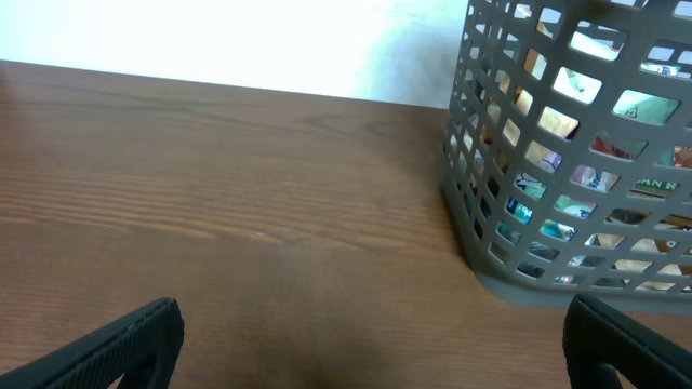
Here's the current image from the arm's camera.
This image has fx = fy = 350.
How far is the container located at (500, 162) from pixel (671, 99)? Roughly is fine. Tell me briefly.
My estimate is 0.11 m.
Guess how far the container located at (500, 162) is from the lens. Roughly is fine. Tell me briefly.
Looks like 0.26 m.
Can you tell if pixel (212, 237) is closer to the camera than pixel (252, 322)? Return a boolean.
false
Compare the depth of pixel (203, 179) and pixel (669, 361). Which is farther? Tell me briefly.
Pixel (203, 179) is farther.
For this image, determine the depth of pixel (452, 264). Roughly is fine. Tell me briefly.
About 0.33 m from the camera.
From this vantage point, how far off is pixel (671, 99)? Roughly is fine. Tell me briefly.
I'd estimate 0.16 m.
